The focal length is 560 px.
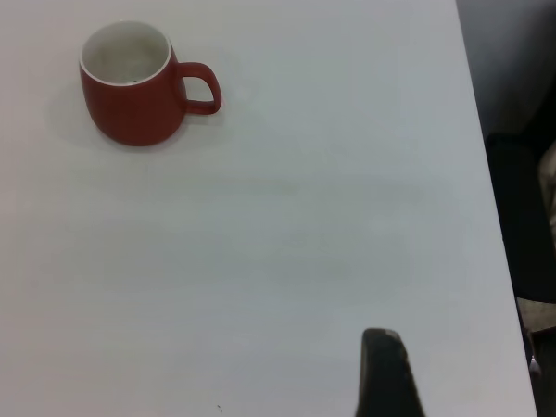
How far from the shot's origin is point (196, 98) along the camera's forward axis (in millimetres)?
586

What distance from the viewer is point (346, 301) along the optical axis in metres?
0.48

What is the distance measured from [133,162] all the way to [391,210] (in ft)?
0.82

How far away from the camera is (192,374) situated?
1.465 ft

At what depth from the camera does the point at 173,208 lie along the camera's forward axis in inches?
20.47

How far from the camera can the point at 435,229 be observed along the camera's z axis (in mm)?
526

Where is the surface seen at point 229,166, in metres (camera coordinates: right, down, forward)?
(-0.047, -0.041, 0.547)

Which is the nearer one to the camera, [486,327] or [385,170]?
[486,327]

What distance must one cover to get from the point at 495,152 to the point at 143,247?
511 millimetres

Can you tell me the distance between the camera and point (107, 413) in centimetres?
42.9

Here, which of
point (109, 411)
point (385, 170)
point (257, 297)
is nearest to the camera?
point (109, 411)

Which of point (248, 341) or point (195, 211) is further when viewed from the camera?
point (195, 211)

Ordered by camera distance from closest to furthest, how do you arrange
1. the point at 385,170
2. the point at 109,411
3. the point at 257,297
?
1. the point at 109,411
2. the point at 257,297
3. the point at 385,170

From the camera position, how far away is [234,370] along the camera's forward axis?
1.477 ft

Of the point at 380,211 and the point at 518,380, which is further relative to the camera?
the point at 380,211

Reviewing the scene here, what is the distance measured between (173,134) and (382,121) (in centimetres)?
21.4

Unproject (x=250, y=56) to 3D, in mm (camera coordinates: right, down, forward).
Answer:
(-30, -167, 620)

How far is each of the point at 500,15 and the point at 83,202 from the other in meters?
0.71

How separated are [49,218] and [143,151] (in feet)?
0.35

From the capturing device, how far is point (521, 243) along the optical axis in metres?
0.70

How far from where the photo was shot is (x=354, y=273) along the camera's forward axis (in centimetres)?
49.8

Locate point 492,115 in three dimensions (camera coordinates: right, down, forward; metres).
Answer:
(0.403, -0.175, 1.070)

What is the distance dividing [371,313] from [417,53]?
0.32 m
